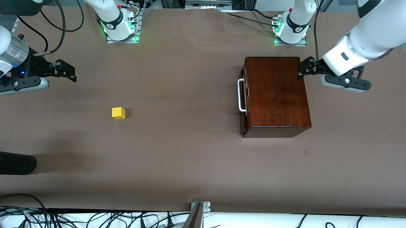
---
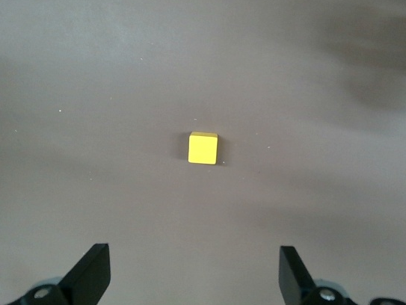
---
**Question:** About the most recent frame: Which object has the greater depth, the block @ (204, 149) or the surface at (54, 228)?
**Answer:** Farther: the surface at (54, 228)

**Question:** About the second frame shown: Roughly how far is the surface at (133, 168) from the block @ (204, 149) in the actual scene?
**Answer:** About 161 millimeters, straight-line.

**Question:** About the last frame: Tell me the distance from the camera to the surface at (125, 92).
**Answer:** Estimated at 557 millimeters.

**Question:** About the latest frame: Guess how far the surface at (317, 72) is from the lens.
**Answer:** 519 millimeters, roughly.

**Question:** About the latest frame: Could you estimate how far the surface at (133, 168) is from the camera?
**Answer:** The camera is 589 millimeters from the surface at (133, 168).

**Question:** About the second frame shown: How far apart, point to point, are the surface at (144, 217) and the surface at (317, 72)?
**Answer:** My estimate is 445 millimeters.

